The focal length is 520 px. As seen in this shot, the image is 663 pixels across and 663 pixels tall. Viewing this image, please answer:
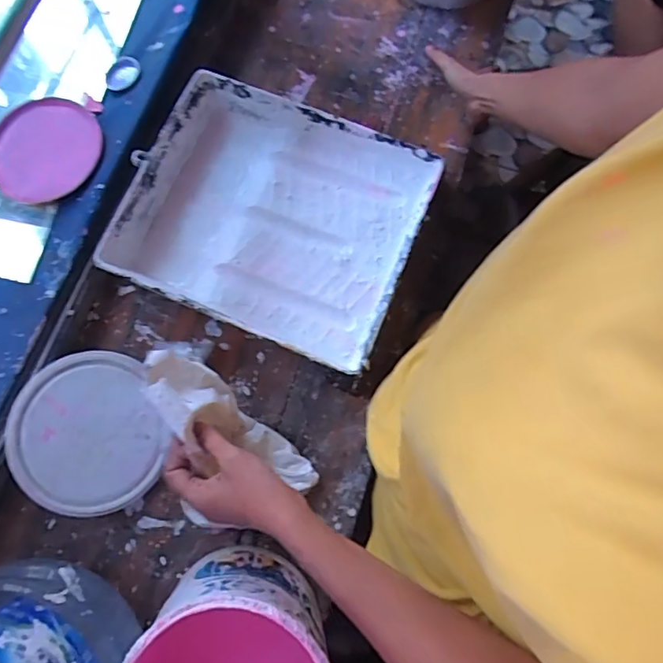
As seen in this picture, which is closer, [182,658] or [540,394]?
[540,394]

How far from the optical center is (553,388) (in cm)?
25.0

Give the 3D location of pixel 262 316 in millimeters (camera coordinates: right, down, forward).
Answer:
(-85, -20, 626)

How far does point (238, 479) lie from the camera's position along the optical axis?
44.5 cm

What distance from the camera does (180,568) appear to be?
0.612 metres

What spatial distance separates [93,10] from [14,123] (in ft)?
1.485

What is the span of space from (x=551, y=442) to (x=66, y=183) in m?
0.620

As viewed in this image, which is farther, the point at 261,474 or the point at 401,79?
the point at 401,79

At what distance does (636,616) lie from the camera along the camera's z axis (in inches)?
7.12

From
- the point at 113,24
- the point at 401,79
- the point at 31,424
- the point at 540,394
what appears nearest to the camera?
the point at 540,394

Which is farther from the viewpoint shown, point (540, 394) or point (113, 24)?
point (113, 24)

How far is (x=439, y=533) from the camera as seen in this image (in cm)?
40.5

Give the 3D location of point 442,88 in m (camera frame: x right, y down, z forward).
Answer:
(0.158, -0.349, 0.733)

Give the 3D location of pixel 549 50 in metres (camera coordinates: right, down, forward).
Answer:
(0.636, -0.831, 1.528)

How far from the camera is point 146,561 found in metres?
0.608

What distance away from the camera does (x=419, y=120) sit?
2.371ft

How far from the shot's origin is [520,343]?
0.282 meters

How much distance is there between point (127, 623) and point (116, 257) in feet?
1.276

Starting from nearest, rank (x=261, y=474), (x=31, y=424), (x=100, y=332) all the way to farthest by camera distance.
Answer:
(x=261, y=474) < (x=31, y=424) < (x=100, y=332)

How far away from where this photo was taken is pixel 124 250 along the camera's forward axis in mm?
618

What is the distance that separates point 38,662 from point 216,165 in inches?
21.68

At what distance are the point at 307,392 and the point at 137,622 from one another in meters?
0.296

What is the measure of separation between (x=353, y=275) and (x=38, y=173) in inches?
16.44
